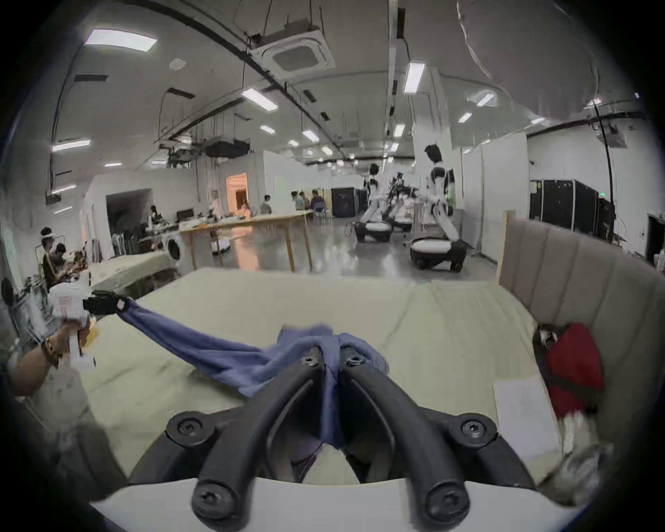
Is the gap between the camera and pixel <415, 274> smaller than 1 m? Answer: Nope
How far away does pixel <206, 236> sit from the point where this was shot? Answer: Approximately 2.70 m
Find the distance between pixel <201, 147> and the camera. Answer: Approximately 4.93 m
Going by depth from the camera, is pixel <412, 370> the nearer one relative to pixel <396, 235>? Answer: Yep
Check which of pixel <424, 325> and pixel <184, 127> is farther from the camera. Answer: Pixel <184, 127>
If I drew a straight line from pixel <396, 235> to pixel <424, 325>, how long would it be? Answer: Approximately 3.79 m
